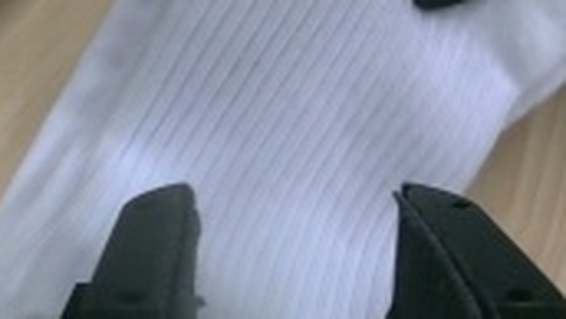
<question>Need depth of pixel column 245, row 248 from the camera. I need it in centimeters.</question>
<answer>Pixel column 245, row 248 sits about 11.7 cm away.</answer>
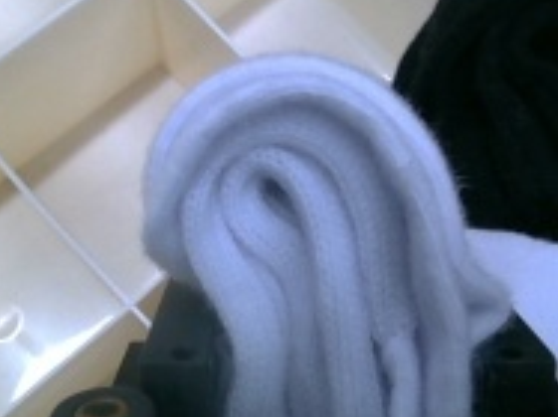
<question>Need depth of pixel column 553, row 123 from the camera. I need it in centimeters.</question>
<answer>Pixel column 553, row 123 sits about 12.8 cm away.</answer>
